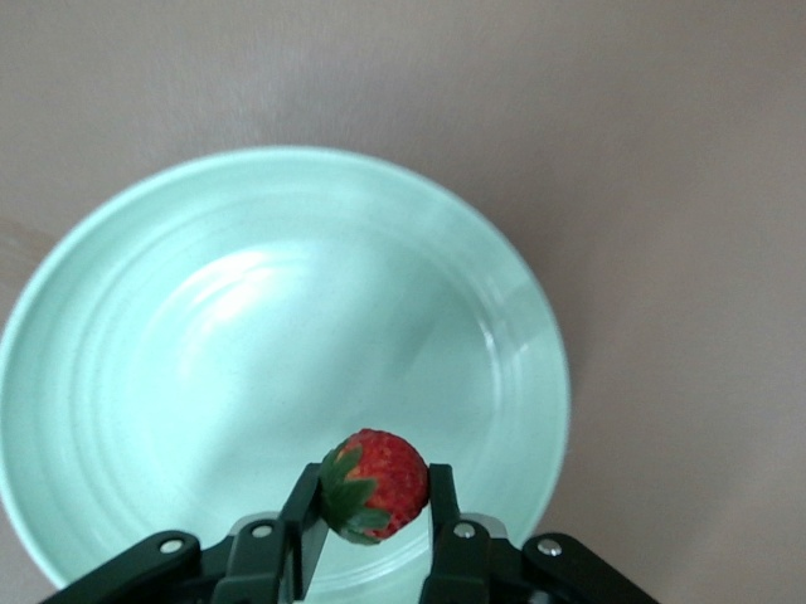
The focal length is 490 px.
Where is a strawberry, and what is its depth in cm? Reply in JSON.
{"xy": [373, 477], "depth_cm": 14.0}
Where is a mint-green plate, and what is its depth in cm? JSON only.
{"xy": [258, 305], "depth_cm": 17.0}
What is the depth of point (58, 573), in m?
0.16
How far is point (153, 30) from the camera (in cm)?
15.4
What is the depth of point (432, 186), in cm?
15.5
